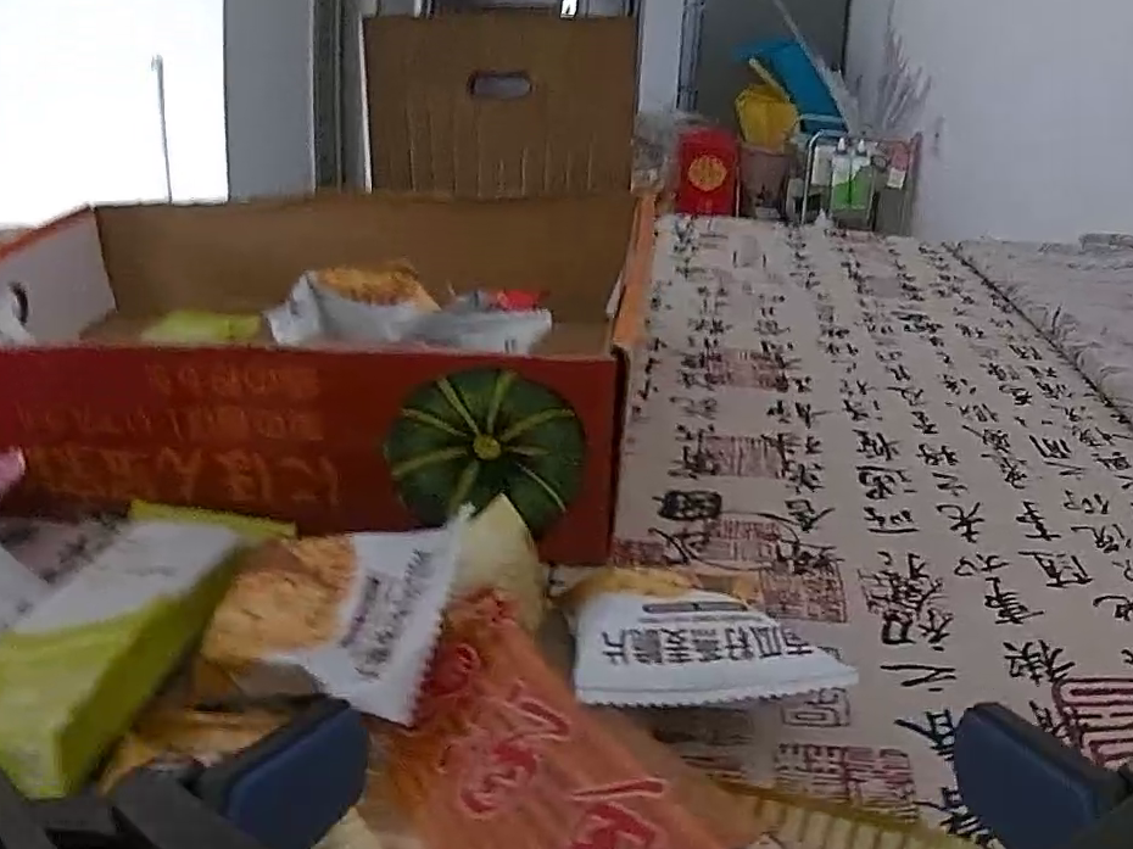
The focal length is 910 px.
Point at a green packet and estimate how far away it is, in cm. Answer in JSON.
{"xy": [54, 677], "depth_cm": 16.1}
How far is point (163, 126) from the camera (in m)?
2.426
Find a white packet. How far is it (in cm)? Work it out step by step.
Position in the image: (699, 653)
Opposite edges: (573, 648), (821, 648)
Size in pixels = 821 - 573 = 248 px
Physical size ≈ 5.7 cm
Distance from the camera = focal length * physical size / size in pixels = 910 * 5.7 / 248 = 20.9 cm
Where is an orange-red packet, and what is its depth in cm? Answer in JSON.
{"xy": [565, 811], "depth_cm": 17.1}
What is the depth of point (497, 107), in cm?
116.3
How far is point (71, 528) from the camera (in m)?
0.271
